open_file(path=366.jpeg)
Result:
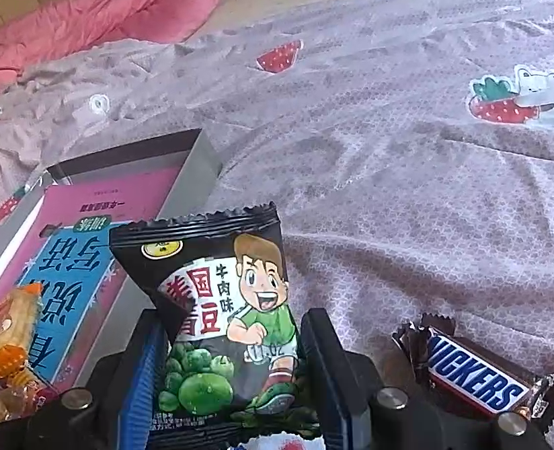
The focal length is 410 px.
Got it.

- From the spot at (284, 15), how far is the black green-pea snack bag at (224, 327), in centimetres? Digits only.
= 62.5
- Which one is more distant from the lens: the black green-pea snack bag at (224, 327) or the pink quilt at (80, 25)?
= pink quilt
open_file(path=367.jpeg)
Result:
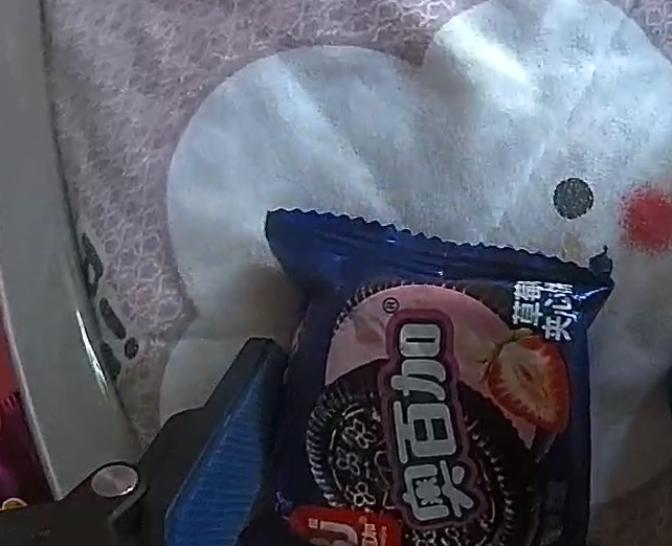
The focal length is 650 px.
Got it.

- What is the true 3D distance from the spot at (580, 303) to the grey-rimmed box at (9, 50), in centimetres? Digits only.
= 13.0
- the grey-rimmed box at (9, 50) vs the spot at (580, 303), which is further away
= grey-rimmed box at (9, 50)
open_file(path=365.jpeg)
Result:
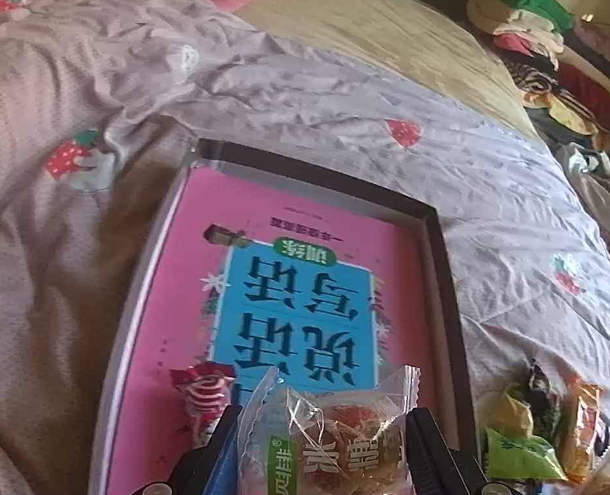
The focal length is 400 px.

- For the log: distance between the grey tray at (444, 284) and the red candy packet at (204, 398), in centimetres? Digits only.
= 21.2
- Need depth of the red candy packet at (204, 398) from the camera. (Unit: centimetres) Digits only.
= 19.9
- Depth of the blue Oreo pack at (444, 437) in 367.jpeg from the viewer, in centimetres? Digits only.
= 10.1
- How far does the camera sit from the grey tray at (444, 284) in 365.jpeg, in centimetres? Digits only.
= 31.5
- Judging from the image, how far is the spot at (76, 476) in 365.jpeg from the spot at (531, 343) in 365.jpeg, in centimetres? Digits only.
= 37.2
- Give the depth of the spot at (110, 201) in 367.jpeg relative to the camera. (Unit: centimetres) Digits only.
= 13.6
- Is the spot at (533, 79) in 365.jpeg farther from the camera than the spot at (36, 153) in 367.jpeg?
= Yes.
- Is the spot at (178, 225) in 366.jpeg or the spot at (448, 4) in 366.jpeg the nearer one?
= spot at (178, 225) in 366.jpeg
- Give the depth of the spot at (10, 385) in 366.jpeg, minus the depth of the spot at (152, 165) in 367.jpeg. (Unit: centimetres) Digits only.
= 7.7
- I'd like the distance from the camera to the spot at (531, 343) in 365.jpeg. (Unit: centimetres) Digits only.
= 32.1
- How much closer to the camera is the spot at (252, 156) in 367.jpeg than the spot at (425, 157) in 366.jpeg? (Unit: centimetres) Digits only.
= 11.9
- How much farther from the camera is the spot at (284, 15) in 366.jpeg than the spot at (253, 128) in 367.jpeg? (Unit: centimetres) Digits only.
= 48.1
